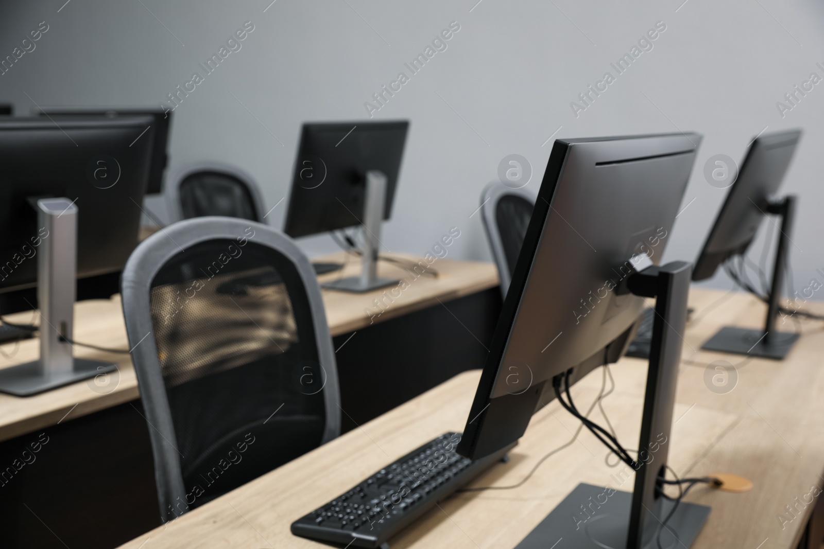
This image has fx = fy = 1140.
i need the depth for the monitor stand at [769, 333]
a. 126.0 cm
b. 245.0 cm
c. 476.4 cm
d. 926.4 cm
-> b. 245.0 cm
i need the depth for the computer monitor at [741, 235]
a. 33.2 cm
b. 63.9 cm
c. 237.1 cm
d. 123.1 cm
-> c. 237.1 cm
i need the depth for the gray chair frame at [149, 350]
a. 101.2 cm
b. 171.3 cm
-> b. 171.3 cm
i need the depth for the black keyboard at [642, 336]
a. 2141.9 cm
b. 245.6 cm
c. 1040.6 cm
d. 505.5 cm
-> b. 245.6 cm
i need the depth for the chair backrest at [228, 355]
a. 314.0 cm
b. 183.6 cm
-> b. 183.6 cm
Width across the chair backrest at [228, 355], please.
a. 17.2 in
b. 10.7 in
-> a. 17.2 in
